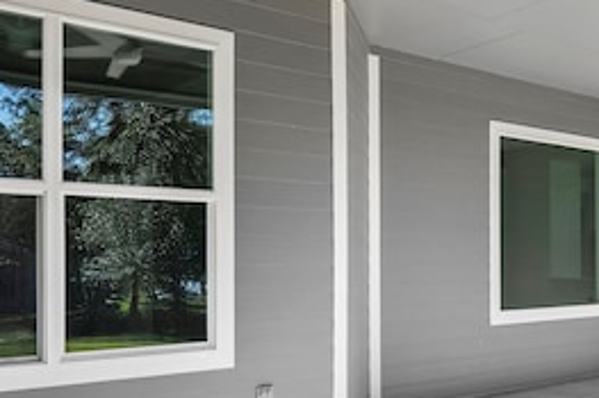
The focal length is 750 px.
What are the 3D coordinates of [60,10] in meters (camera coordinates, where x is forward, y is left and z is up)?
(3.67, 1.05, 0.84)

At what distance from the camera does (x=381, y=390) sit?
534cm

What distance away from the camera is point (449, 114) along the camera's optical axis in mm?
5911

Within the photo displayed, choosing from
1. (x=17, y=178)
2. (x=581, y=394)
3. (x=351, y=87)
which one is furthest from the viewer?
(x=581, y=394)

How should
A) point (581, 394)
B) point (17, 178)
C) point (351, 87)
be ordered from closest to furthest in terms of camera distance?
point (17, 178) → point (351, 87) → point (581, 394)

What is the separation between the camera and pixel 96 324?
3.70 metres

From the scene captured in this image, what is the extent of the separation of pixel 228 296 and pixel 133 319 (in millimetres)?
476

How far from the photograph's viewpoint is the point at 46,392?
3452 mm

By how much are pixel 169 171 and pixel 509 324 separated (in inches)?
135

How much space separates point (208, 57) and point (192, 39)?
4.9 inches

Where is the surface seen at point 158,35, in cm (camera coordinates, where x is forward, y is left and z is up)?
(392, 67, 80)

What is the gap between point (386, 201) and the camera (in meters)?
5.47

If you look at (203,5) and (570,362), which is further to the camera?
(570,362)

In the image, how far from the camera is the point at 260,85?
4.18 metres

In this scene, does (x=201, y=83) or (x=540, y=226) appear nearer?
(x=201, y=83)

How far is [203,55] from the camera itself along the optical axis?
4.07 metres

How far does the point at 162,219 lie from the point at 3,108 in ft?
2.82

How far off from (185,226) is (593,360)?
14.8ft

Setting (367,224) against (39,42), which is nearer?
(39,42)

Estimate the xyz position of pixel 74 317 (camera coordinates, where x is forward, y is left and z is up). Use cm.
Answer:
(362, 102, -56)

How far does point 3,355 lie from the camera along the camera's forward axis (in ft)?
11.3

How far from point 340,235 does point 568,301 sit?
10.6 ft

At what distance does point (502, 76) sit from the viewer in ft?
20.5
